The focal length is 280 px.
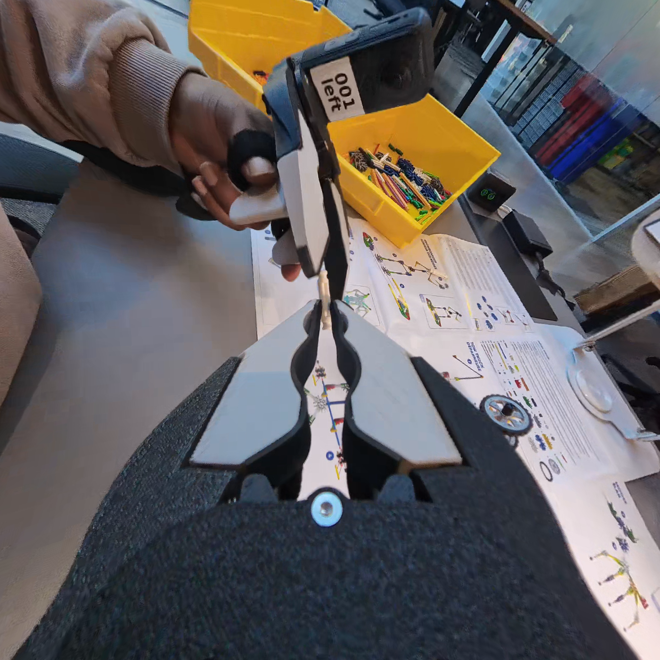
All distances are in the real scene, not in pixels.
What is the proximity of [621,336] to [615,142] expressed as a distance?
286.9 cm

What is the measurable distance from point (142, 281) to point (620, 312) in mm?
2265

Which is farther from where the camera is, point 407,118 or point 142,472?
point 407,118

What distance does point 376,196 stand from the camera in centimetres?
36.3

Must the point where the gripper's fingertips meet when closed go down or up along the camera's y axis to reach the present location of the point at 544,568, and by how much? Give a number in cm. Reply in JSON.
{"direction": "down", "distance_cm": 5.5}

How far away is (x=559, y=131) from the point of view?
152.00 inches

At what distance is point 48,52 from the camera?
190 mm

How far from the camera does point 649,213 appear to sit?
2.876 metres

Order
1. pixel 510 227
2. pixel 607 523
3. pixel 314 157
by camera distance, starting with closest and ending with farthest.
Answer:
pixel 314 157 < pixel 607 523 < pixel 510 227

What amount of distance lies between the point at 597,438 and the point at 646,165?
5.522 meters

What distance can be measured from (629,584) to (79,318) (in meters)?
0.550

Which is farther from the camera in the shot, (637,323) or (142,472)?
(637,323)

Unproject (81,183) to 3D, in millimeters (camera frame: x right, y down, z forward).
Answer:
(-234, -138, 261)

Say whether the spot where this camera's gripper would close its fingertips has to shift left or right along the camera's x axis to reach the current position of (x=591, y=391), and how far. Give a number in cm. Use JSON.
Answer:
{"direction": "right", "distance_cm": 37.5}

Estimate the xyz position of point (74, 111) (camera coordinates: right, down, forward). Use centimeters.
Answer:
(-19.1, -16.4, 20.8)

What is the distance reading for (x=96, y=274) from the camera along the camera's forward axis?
0.225 metres

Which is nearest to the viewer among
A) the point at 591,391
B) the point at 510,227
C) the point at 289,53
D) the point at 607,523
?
the point at 607,523

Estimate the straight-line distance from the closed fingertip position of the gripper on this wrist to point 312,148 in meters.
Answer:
0.097

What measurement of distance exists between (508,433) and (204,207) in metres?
0.328

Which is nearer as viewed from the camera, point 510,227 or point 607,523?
point 607,523

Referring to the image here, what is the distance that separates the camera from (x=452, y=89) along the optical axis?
3.986 m

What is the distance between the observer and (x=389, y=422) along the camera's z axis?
73mm

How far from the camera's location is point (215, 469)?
0.062 m

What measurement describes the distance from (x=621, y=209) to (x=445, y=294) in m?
5.853

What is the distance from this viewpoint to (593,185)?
4233 millimetres

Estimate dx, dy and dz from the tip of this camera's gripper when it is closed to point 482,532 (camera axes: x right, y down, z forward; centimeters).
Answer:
(2.7, 5.0, -10.4)

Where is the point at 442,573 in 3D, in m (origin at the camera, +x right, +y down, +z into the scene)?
(0.018, 0.039, 0.044)
